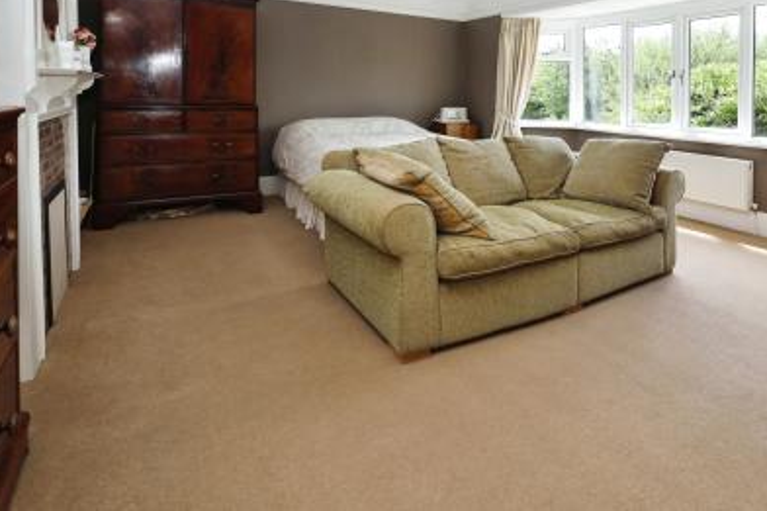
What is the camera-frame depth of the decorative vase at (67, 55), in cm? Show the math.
Opposite edges: (68, 40), (68, 69)
Physical size across the line of sight ~ 15.5 cm
Apparent size = 69 - 40 = 29 px
Focal length ~ 560 px
Depth = focal length * physical size / apparent size = 560 * 15.5 / 29 = 299.3 cm
